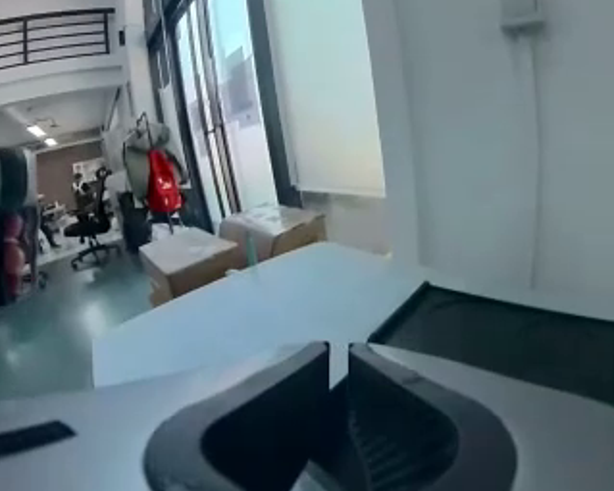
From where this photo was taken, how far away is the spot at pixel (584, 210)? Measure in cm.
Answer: That's 42.9 centimetres.
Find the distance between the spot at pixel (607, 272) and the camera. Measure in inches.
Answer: 16.6 inches from the camera.
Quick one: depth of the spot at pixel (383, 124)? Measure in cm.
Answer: 69.4 centimetres, roughly.
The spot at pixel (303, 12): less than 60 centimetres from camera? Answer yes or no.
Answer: No.
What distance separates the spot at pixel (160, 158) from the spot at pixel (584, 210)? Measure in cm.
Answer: I'd say 302.8 centimetres.
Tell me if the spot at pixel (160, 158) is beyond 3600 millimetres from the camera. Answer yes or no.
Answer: No.
